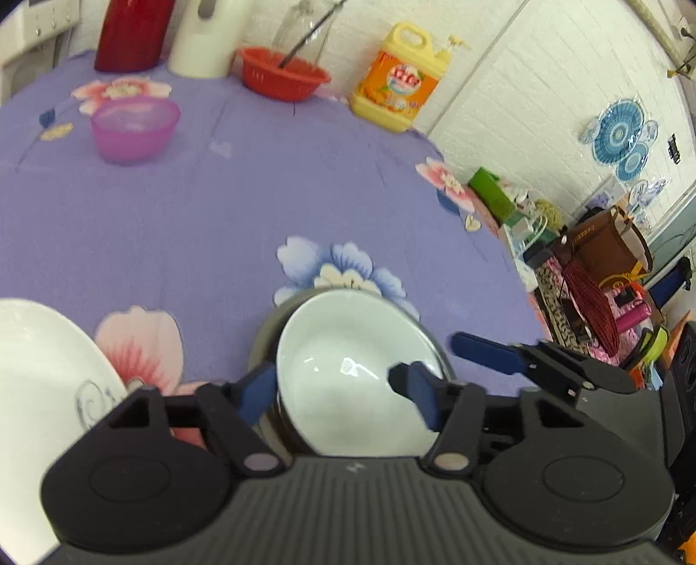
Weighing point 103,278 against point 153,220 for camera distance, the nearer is point 103,278.
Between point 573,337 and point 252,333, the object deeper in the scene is point 573,337.
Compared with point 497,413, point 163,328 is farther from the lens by 3.9 inches.
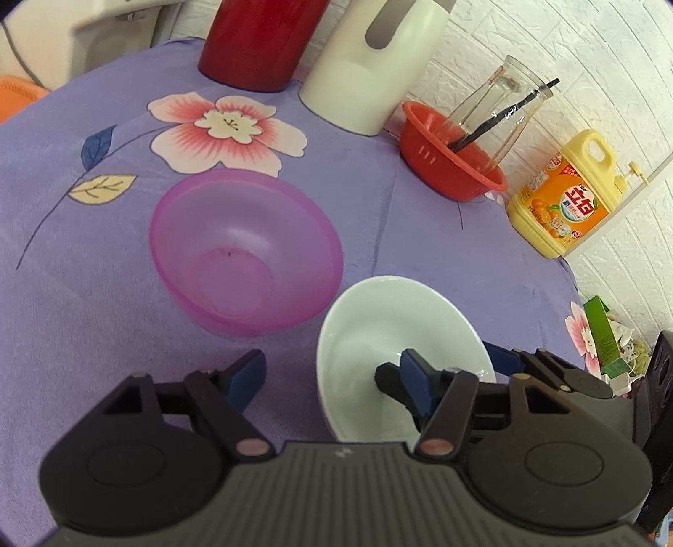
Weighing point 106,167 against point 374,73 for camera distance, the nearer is point 106,167.
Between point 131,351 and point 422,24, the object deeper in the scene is point 422,24.
